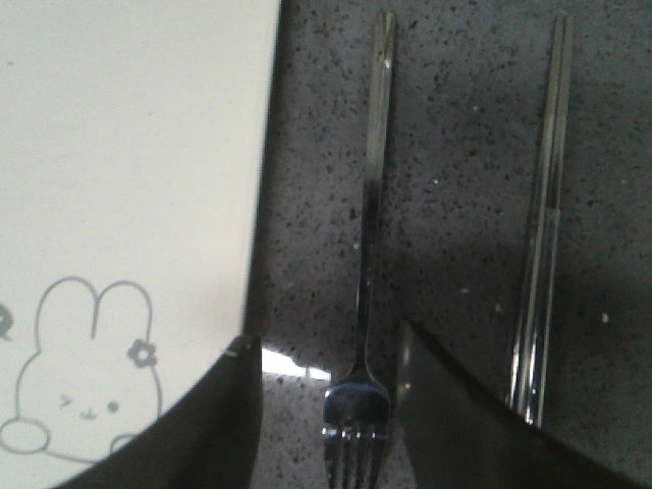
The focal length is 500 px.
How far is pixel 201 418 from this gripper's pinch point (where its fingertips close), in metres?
0.04

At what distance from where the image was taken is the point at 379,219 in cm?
19.9

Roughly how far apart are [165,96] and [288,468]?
15.6 centimetres

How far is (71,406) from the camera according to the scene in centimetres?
20.1

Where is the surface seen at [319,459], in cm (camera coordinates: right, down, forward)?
(-0.1, 8.8, 19.6)

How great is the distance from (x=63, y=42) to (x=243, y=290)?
0.13m

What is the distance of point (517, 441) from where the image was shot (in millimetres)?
70

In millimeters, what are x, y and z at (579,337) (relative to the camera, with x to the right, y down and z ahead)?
(97, 40, 192)

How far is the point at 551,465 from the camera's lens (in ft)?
0.21

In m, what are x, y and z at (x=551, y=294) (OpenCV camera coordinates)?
(0.087, 0.024, 0.192)

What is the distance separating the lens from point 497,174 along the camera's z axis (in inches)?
7.74

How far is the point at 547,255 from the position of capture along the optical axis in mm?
192

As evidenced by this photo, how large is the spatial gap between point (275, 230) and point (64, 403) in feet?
0.36

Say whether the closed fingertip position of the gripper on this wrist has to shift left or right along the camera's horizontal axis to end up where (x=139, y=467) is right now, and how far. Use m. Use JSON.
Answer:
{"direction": "left", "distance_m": 0.027}

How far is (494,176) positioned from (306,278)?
0.08 metres

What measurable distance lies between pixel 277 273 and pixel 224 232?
0.03 metres

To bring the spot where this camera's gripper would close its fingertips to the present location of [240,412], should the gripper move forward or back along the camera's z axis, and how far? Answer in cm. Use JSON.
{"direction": "back", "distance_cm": 2.5}

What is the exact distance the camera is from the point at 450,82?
200 millimetres

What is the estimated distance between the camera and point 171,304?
0.658ft

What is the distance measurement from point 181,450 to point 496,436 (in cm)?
4.4

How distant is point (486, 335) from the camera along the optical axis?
0.635 ft

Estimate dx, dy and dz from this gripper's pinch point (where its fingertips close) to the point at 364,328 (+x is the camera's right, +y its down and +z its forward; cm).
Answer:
(1.3, 0.5, 7.8)
